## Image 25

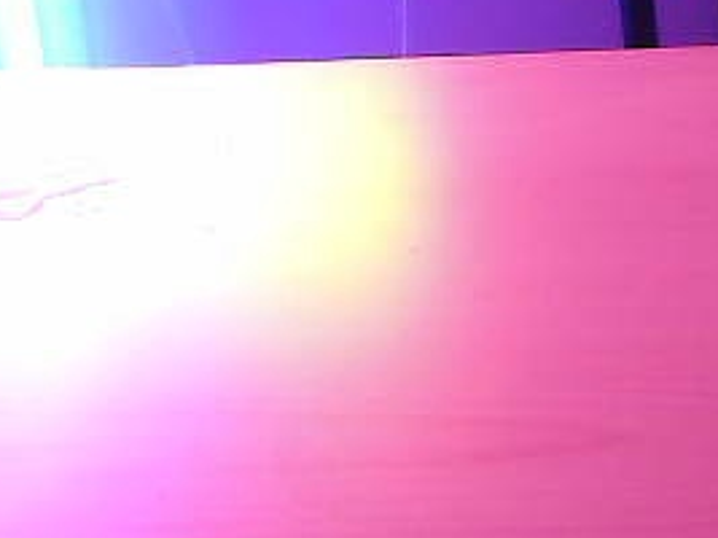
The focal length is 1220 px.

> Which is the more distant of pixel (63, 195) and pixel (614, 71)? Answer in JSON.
{"estimate": "pixel (614, 71)"}
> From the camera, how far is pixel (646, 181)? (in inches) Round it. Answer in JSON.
{"estimate_in": 22}
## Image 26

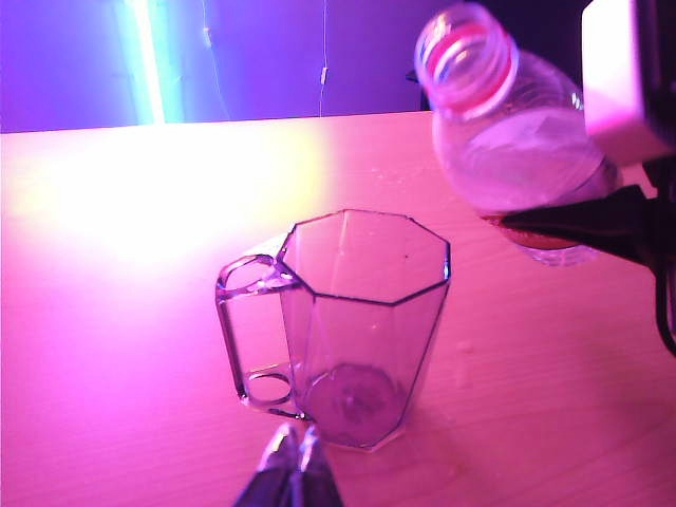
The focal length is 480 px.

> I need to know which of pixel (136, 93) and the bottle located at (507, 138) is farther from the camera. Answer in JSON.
{"estimate": "pixel (136, 93)"}
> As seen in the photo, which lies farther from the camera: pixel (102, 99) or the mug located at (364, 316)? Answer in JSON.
{"estimate": "pixel (102, 99)"}
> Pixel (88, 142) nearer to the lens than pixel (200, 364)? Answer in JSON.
{"estimate": false}
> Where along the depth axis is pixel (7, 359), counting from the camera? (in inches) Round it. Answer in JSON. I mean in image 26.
{"estimate_in": 12}
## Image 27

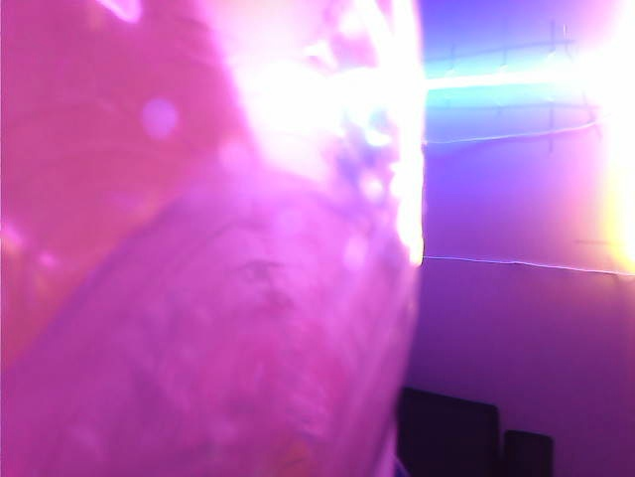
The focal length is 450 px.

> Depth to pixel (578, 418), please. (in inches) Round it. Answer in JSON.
{"estimate_in": 63}
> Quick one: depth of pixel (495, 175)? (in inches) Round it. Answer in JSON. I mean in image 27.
{"estimate_in": 62}
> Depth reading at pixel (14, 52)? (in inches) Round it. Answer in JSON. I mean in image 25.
{"estimate_in": 77}
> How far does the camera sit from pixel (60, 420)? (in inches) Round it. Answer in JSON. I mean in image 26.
{"estimate_in": 10}
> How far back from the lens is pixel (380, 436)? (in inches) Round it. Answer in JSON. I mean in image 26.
{"estimate_in": 10}
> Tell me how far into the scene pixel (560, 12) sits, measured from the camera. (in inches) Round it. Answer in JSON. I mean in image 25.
{"estimate_in": 73}
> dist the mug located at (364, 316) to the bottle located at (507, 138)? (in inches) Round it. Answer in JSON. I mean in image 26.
{"estimate_in": 4}
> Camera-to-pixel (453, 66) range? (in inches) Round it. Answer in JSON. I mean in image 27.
{"estimate_in": 61}
